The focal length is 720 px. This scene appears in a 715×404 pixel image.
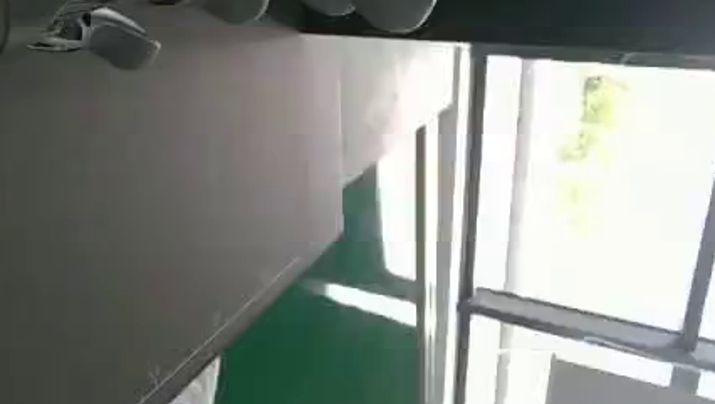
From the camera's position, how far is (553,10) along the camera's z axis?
0.326m

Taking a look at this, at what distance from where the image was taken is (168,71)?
0.942ft

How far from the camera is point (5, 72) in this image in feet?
0.692

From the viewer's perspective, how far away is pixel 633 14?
1.026ft
